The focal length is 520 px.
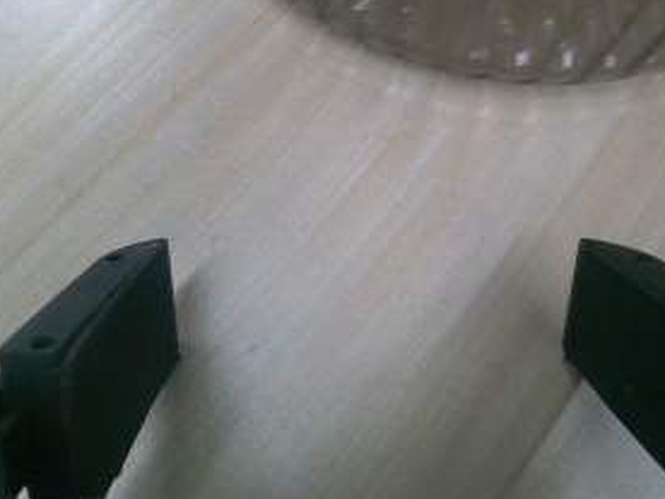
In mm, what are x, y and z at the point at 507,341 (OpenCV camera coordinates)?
(34, 18, 104)

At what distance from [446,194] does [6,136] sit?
4.00 inches

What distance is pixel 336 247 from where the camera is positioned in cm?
11.0

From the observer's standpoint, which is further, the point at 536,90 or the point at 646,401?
the point at 536,90

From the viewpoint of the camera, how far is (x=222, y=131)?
119mm

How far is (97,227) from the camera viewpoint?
110 millimetres

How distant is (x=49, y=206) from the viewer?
111mm

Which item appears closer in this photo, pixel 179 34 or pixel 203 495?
pixel 203 495

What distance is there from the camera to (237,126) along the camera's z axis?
0.120 metres

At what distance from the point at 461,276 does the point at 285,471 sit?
5.1 cm

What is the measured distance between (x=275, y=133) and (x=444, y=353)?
6.1 centimetres

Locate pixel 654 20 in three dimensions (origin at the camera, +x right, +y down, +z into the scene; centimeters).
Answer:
(8.4, -6.0, 13.6)

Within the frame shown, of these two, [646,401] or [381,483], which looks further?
[381,483]

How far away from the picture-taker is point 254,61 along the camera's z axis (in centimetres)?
12.7

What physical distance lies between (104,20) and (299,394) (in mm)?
105

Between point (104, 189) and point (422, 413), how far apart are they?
82 millimetres

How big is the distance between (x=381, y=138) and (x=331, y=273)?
0.035 meters

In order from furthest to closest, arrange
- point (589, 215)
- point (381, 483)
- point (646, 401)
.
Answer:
point (589, 215) → point (381, 483) → point (646, 401)

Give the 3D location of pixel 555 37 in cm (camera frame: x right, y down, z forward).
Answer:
(5.7, -5.4, 13.3)

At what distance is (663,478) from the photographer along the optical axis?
96 mm

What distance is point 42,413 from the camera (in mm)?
60

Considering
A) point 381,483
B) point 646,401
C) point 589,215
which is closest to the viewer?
point 646,401

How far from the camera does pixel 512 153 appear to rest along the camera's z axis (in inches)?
4.72
